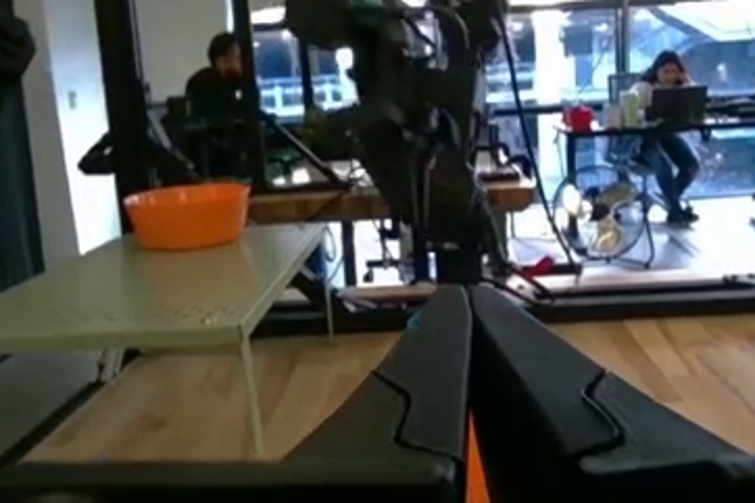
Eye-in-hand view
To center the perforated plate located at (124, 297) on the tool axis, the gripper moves 219 millimetres left and 173 millimetres down.
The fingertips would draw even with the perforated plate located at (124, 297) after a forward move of 334 millimetres.
